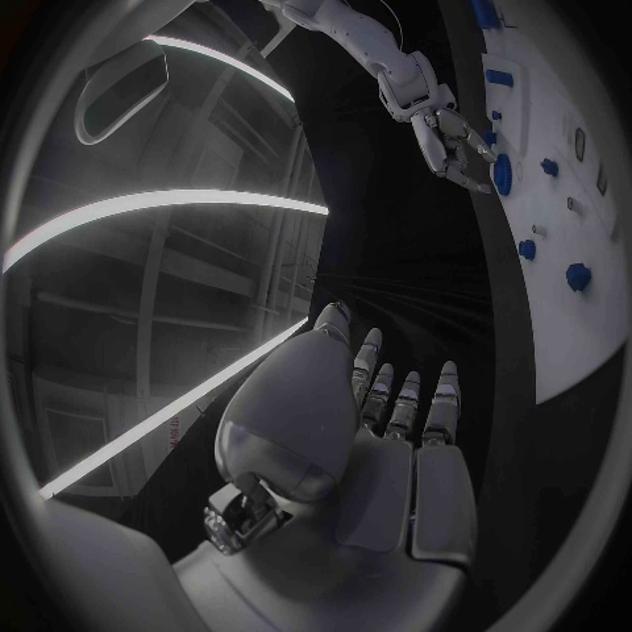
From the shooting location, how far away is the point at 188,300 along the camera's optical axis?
1.92 m

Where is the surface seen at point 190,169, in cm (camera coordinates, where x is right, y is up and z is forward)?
(-158.7, 148.2, 157.0)

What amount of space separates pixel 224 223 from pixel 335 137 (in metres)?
1.75

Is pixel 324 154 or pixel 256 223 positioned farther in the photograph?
pixel 256 223

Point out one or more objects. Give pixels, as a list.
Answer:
- palm [383, 461]

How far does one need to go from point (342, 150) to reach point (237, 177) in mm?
1759

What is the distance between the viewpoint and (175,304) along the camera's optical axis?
179.3cm

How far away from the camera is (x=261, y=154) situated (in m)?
2.31

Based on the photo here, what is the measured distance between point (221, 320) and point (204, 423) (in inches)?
66.94

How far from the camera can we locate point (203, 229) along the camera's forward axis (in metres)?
1.92

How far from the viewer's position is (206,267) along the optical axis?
1862mm

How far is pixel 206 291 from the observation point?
2075 millimetres

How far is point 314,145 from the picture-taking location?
1.31 m

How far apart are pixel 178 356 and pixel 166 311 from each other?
0.55 m

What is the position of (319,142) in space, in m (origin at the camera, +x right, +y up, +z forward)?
(0.007, 1.208, 1.251)

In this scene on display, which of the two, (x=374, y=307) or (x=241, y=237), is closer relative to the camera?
(x=374, y=307)

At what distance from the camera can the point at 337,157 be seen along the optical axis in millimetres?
1236
